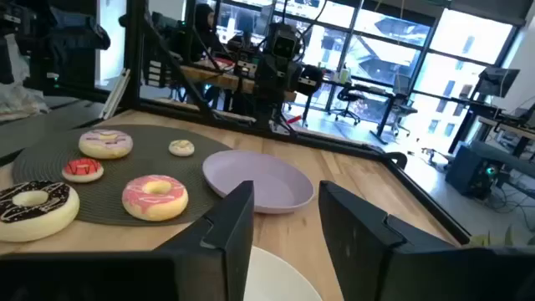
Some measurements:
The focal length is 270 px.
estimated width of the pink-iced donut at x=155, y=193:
0.077 meters
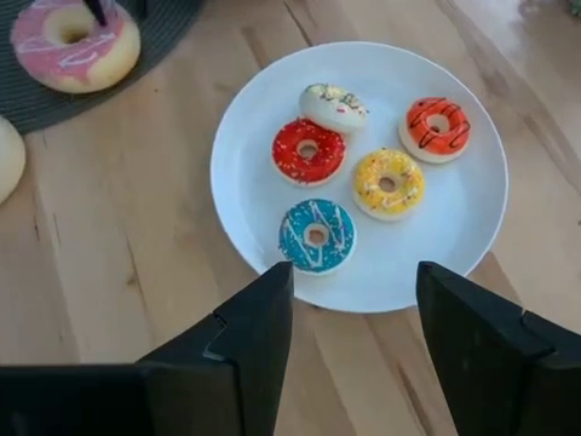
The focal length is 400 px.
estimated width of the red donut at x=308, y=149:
0.047 meters
